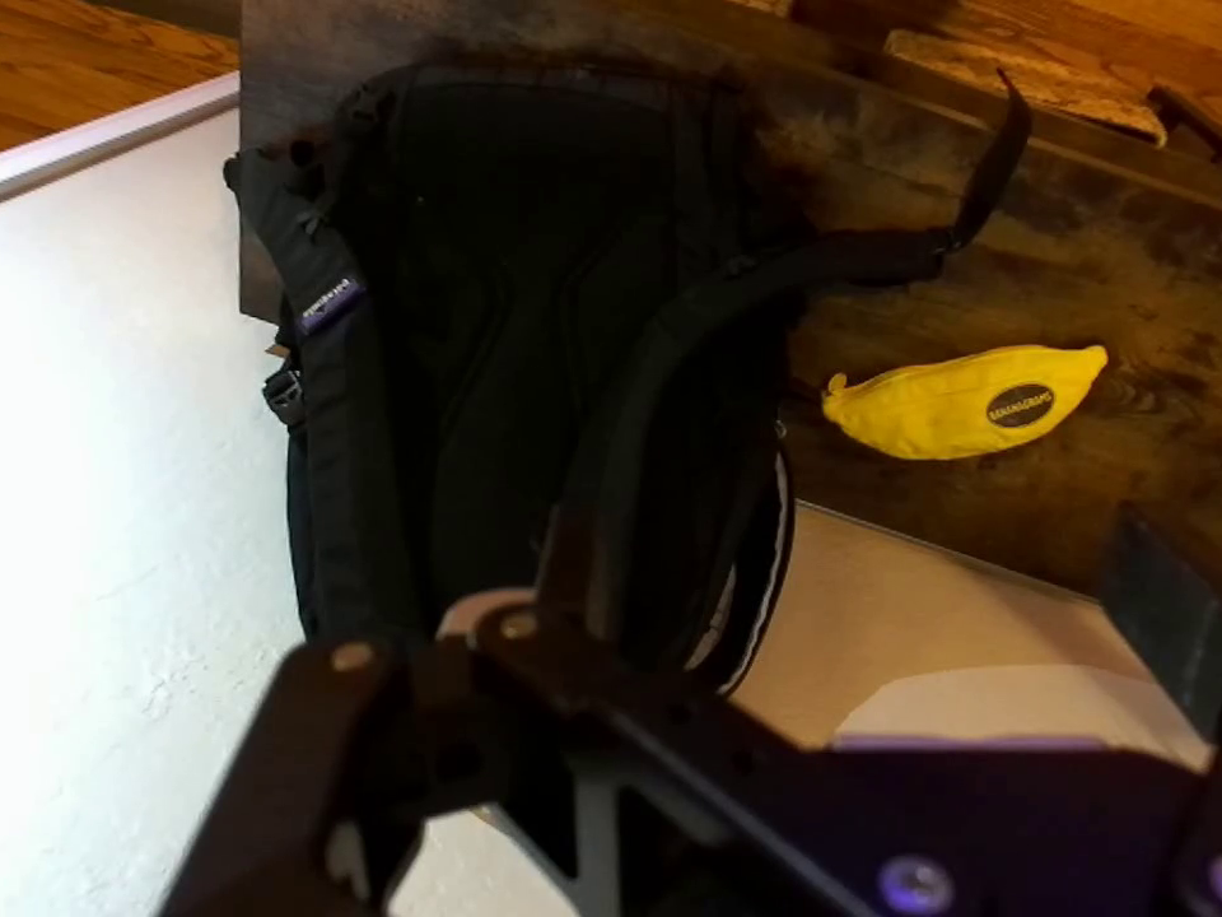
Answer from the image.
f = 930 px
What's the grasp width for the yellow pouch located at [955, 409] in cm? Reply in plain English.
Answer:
To fit around the yellow pouch located at [955, 409], the fingers should spread 7.5 centimeters.
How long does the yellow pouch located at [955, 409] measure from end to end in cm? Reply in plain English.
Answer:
The length of the yellow pouch located at [955, 409] is about 19.0 centimeters.
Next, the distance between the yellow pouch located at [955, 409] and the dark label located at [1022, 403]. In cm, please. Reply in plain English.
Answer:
The distance separating the yellow pouch located at [955, 409] and the dark label located at [1022, 403] is roughly 4.9 centimeters.
